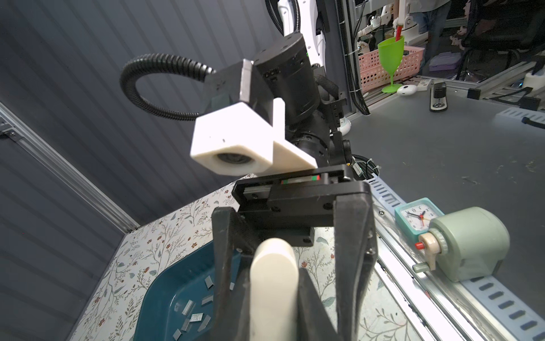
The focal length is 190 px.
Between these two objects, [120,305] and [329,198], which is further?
[120,305]

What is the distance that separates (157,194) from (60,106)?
1.218ft

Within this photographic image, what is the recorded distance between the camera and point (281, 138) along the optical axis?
107 mm

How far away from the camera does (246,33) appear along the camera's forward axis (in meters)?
0.571

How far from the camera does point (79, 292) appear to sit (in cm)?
55.8

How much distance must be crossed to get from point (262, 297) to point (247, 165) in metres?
0.055

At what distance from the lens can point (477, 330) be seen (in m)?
0.236

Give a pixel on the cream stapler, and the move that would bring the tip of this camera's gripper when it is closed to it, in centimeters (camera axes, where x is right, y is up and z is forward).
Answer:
[274, 283], offset (0.1, 0.5, -1.1)

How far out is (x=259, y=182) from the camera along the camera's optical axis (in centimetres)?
16.1

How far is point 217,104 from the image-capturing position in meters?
0.087

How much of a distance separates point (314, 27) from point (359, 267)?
347 millimetres

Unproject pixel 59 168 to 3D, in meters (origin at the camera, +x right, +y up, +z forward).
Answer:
(-0.695, 0.008, 0.622)

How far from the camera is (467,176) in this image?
38.5 centimetres

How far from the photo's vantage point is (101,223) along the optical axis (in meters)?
0.703

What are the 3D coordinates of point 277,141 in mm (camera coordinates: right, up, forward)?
(3, 15, 104)

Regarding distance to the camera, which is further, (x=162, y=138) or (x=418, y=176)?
(x=162, y=138)

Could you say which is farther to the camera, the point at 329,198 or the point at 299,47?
the point at 299,47

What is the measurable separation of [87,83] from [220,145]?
0.730 meters
